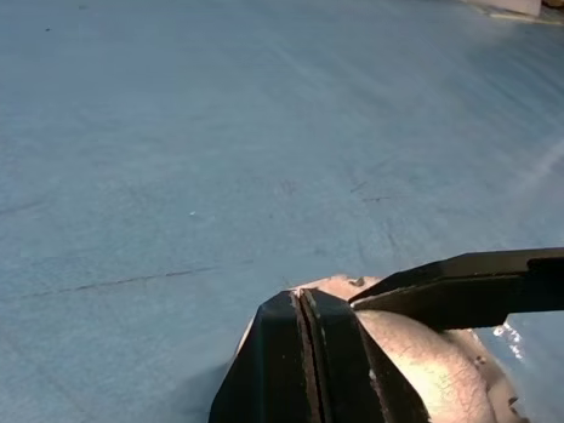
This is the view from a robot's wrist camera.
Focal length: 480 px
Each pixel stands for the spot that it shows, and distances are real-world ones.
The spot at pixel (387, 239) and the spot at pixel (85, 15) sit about 26 cm from each other.
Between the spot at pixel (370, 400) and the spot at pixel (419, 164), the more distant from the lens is the spot at pixel (419, 164).
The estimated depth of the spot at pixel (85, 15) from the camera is 34 cm.
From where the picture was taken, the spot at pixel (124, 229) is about 21 cm away.
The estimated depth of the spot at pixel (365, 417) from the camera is 6 cm.
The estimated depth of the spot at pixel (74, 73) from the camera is 29 cm.
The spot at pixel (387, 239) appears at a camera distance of 27 cm.
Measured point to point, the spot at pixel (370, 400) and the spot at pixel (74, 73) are 28 cm apart.
